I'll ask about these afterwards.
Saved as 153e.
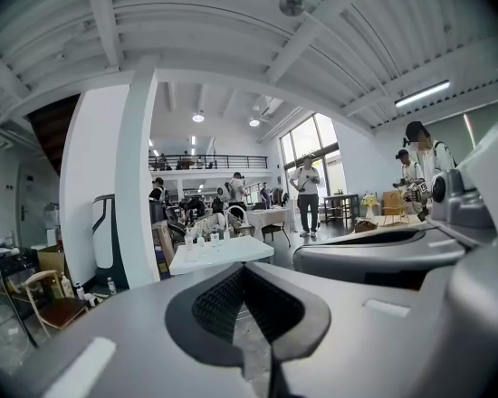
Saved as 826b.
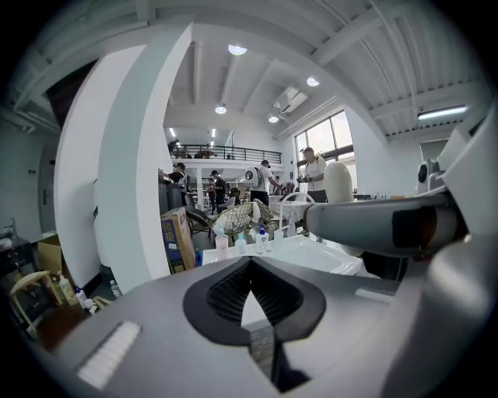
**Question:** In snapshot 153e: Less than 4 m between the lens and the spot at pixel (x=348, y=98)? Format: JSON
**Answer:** {"result": true}

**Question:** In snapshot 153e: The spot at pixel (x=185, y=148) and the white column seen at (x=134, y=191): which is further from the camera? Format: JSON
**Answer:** {"result": "spot at pixel (x=185, y=148)"}

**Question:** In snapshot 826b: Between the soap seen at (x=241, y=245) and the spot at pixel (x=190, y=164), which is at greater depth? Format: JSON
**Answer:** {"result": "spot at pixel (x=190, y=164)"}

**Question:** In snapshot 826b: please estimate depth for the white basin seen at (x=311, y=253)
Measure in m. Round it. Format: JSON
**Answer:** {"result_m": 0.6}

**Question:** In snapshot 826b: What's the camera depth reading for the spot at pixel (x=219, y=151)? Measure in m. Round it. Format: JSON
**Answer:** {"result_m": 6.7}

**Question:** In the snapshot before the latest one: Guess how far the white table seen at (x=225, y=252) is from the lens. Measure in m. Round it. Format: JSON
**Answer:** {"result_m": 1.1}

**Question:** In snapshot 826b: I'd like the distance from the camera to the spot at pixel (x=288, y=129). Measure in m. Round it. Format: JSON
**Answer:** {"result_m": 6.0}

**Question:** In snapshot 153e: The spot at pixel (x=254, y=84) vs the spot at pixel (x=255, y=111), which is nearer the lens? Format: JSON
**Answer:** {"result": "spot at pixel (x=254, y=84)"}

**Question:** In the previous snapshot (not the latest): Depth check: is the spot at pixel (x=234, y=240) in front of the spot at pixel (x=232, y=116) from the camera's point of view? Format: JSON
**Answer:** {"result": true}

